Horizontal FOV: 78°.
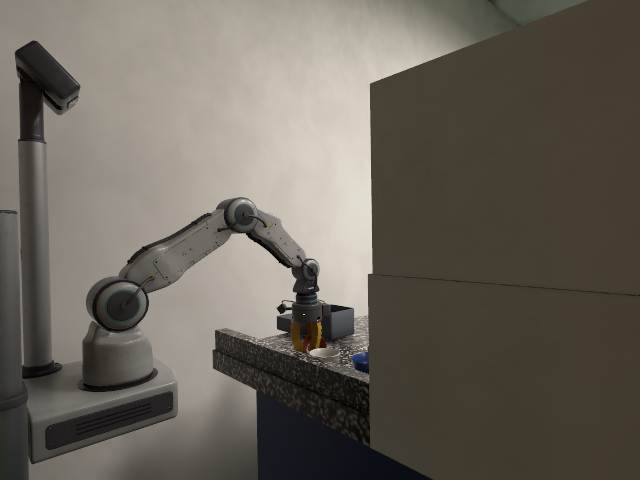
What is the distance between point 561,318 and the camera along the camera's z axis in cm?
42.6

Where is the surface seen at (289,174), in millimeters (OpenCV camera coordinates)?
(-144, -309, 1854)

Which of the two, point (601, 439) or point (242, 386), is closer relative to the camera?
point (601, 439)

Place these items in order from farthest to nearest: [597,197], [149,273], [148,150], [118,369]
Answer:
[148,150] → [149,273] → [118,369] → [597,197]

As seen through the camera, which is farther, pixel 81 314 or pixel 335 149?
pixel 335 149

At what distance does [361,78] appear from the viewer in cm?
220.3

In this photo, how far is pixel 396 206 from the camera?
58.3 centimetres

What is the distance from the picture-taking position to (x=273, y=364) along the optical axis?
1.009 m

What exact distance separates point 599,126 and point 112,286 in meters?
0.830

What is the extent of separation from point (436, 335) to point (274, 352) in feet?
1.850

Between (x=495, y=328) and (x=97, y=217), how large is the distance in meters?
1.274

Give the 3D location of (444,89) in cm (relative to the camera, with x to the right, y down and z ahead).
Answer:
(16.5, -20.0, 52.2)

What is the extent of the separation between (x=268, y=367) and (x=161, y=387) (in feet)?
0.968

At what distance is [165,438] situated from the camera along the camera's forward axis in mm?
1457

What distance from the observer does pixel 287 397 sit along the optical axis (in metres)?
0.952

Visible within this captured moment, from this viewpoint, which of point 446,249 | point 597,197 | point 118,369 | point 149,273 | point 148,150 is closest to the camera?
point 597,197

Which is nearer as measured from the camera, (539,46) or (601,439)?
(601,439)

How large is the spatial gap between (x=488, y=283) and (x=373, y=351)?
0.220m

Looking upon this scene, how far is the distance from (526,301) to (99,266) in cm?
129.6

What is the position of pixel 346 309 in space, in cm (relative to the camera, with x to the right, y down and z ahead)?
(9.4, 24.6, 139.0)

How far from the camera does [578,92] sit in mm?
410

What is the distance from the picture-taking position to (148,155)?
1417 millimetres

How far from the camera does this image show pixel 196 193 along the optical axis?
1.541 m
